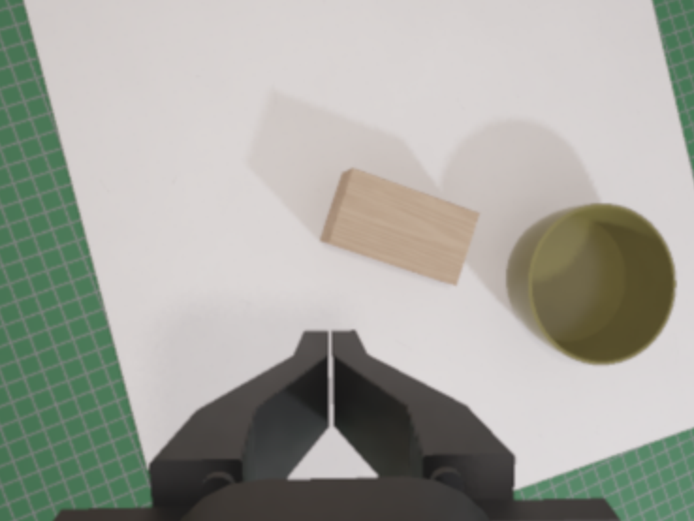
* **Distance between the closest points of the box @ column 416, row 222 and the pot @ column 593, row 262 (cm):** 4 cm
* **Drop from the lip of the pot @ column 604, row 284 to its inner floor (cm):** 4 cm
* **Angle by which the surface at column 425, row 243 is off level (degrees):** 0 degrees
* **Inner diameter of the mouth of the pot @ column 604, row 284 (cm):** 10 cm
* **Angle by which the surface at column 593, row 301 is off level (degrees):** 0 degrees
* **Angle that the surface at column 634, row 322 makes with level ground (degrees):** 82 degrees
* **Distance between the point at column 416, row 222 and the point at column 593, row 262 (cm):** 15 cm
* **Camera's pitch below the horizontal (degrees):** 79 degrees
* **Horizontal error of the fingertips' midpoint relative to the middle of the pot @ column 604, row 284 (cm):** 20 cm
